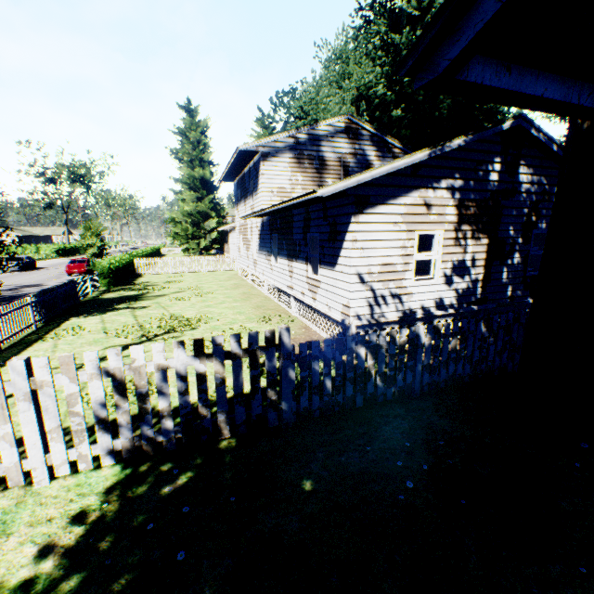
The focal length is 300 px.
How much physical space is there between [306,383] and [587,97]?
4.94 metres

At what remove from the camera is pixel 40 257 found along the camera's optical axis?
4828cm

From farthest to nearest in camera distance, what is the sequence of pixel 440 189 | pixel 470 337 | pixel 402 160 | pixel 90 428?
pixel 440 189, pixel 402 160, pixel 470 337, pixel 90 428

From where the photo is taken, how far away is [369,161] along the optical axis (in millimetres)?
18531

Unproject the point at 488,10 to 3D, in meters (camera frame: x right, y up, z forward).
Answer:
(0.84, 1.25, 1.30)

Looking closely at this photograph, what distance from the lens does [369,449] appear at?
4.98m

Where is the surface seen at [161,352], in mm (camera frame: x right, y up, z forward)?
(-2080, -845, 4543)

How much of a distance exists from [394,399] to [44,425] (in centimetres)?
621

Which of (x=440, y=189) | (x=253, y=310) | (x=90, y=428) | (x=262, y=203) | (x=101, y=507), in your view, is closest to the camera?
(x=101, y=507)

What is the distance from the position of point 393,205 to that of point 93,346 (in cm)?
1047

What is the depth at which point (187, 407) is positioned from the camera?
4.85m

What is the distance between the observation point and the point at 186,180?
4078cm

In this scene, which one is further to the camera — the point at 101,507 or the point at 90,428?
the point at 90,428

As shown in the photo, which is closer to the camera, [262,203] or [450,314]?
[450,314]

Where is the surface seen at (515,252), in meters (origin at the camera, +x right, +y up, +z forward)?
(7.49, 1.51, 10.18)

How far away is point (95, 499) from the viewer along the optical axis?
161 inches

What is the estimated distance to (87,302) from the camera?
1678 centimetres

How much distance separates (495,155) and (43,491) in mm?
12952

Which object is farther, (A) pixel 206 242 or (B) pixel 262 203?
(A) pixel 206 242

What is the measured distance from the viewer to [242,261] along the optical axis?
24484 millimetres

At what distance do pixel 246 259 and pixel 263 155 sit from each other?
839 cm

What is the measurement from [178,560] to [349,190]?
301 inches

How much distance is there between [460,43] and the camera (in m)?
1.44
